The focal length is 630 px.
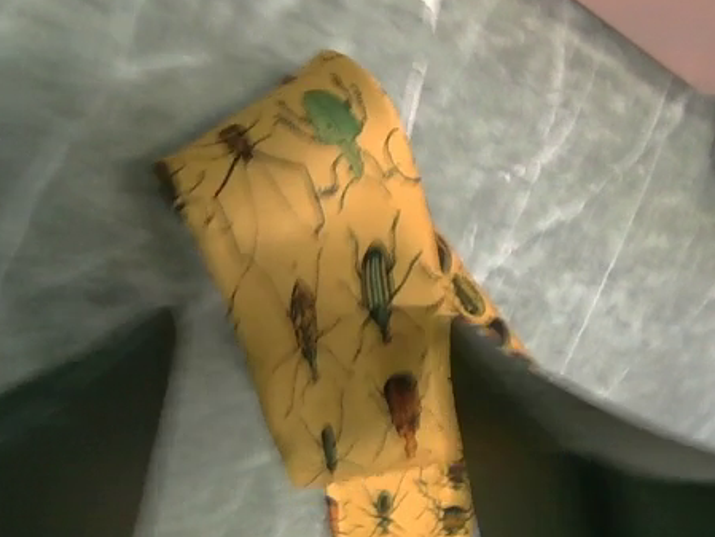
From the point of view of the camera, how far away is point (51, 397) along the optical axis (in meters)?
0.089

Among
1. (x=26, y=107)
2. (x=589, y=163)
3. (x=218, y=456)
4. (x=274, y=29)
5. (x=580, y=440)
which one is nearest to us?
(x=580, y=440)

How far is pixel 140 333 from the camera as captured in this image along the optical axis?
12.2cm

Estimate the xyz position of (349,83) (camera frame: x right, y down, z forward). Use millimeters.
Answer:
(-2, -42, 141)

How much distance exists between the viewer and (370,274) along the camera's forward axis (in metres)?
0.147

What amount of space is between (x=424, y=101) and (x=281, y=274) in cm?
11.7

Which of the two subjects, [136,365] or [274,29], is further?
[274,29]

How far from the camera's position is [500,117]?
0.267 m

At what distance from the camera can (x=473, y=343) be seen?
124mm

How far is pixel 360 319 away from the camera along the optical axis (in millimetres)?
148

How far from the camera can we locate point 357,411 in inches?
5.90

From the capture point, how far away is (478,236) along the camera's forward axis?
10.87 inches

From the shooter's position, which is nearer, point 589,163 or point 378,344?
point 378,344

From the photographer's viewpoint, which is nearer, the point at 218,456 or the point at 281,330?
the point at 281,330

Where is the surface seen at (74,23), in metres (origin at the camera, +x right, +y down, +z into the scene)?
(-0.069, -0.060, 0.147)

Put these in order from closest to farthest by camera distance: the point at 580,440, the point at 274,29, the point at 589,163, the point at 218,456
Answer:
the point at 580,440 → the point at 274,29 → the point at 218,456 → the point at 589,163

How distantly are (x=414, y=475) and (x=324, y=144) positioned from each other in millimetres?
164

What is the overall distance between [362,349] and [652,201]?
0.305m

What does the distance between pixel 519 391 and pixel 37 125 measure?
12.6 cm

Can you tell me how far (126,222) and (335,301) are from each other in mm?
64

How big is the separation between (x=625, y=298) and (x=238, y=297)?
313 millimetres

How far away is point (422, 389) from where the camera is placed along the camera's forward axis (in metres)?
0.151

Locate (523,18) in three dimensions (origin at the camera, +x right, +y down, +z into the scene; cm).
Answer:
(7.0, -10.5, 26.1)
